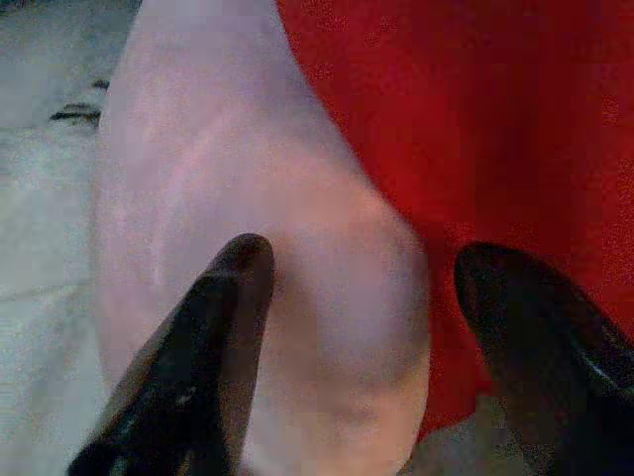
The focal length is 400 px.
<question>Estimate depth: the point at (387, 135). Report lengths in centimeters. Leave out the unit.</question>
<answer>10.1</answer>
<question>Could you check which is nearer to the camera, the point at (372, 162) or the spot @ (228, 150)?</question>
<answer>point at (372, 162)</answer>
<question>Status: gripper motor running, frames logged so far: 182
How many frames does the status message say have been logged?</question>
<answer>The status message says 182 frames have been logged.</answer>
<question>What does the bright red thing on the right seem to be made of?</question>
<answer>Probably fabric</answer>
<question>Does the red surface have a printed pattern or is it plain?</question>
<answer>Plain, no printed pattern</answer>
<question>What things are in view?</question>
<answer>Two black gripper fingers, a pale pinkish rounded object, a red item, a whitish surface</answer>
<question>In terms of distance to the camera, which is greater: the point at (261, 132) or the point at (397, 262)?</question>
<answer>point at (261, 132)</answer>
